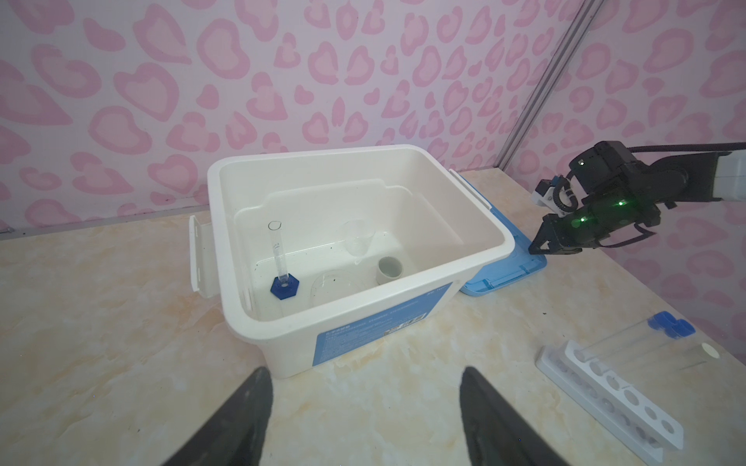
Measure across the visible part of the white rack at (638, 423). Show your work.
True span ≈ 6.3 cm
Opposite edges: (595, 418), (626, 382)
Span in pixels = √((626 - 595)² + (418 - 382)²) = 48 px
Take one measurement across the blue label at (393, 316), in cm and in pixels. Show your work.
True span ≈ 17.7 cm
Opposite edges: (315, 350), (441, 296)
Span in pixels = √((441 - 315)² + (350 - 296)²) = 137 px
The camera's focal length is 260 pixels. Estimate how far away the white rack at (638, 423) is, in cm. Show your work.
Distance = focal length × true span / span in pixels = 260 × 6.3 / 48 = 34.1 cm
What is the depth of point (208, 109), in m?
0.428
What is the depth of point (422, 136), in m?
0.669
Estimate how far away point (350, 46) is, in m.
0.463
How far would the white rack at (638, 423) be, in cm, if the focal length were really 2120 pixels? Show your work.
Distance = focal length × true span / span in pixels = 2120 × 6.3 / 48 = 278.2 cm
